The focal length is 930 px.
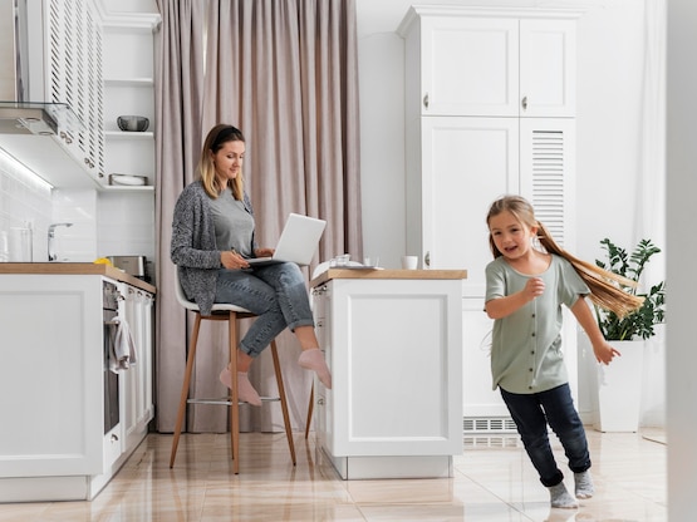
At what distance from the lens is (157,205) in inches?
204

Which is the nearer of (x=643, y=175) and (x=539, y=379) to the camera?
(x=539, y=379)

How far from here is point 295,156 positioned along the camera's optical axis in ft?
17.4

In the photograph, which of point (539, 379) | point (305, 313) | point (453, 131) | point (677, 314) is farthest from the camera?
point (453, 131)

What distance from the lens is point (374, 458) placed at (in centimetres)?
352

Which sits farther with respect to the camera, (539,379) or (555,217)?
(555,217)

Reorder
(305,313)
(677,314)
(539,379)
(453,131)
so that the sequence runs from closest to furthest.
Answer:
(677,314), (539,379), (305,313), (453,131)

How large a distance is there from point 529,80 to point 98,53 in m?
2.35

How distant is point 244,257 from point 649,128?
291 centimetres

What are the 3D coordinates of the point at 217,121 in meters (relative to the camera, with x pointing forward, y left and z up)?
(5.25, 0.74, 0.79)

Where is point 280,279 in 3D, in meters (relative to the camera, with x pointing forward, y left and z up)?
(3.89, 0.28, -0.08)

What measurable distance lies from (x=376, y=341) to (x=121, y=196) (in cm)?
239

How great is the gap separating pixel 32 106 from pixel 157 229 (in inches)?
77.6

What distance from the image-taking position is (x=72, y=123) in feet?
11.6

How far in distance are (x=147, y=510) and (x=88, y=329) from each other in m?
0.64

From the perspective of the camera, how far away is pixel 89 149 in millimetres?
4553

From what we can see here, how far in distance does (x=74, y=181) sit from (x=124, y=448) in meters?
1.73

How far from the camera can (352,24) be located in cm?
534

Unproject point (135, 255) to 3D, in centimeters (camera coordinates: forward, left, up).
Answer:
(531, 122, 3)

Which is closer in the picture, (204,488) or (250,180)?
(204,488)

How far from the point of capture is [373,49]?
18.0ft

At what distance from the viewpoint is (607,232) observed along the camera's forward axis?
559 centimetres

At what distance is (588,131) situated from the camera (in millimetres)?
5614
